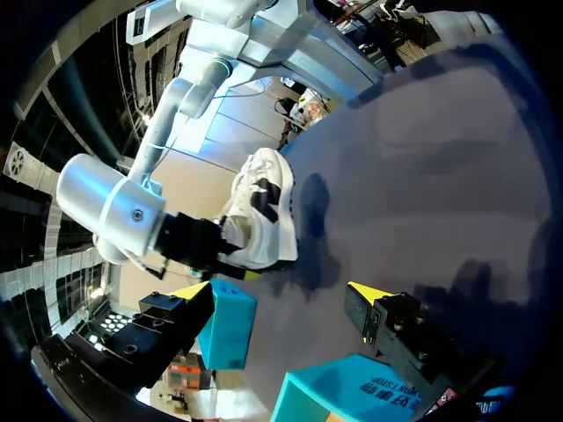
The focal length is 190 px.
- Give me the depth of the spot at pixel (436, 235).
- Its depth is about 19.6 centimeters.
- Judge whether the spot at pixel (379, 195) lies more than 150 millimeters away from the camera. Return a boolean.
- true
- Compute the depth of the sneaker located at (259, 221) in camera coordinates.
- The camera is 32.6 centimeters from the sneaker located at (259, 221).
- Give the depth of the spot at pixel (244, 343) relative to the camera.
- About 53.2 centimeters.
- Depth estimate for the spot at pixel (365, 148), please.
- Estimated at 37.3 centimeters.
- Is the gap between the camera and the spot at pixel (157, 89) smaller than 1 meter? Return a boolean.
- false
